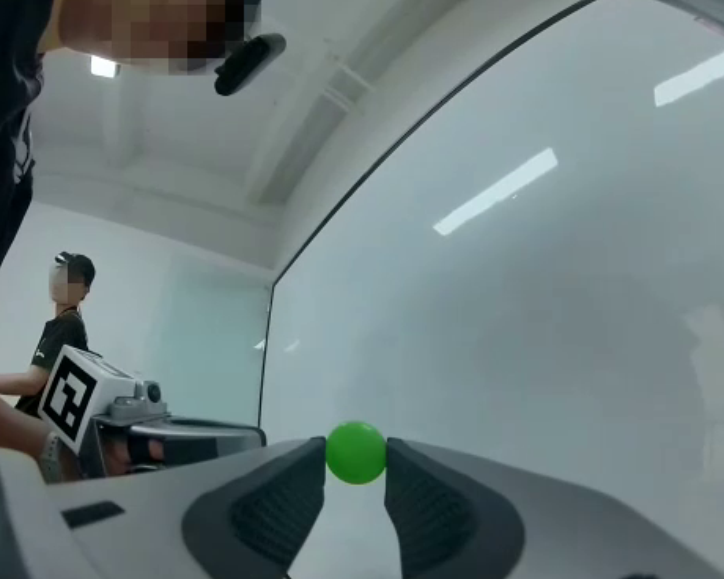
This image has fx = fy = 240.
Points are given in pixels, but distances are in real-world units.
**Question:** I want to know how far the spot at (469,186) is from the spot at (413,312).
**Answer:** 17.2 cm

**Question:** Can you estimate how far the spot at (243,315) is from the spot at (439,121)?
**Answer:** 188.4 cm

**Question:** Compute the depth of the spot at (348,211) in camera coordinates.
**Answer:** 52.3 cm

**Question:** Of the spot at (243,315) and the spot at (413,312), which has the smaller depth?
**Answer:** the spot at (413,312)

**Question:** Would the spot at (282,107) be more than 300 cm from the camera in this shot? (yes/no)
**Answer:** no

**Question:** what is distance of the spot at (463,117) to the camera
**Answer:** 31.0 cm

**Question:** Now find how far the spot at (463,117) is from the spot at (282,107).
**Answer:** 199.9 cm

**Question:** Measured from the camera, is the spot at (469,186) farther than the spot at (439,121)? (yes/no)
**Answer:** no

